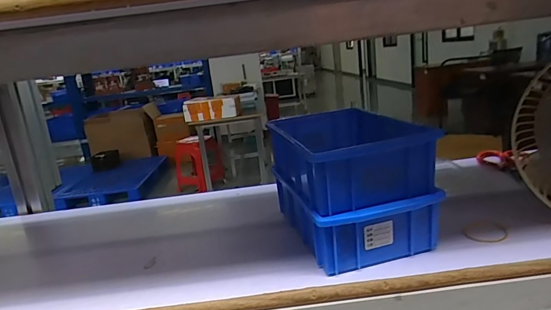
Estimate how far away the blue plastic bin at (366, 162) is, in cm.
44.2
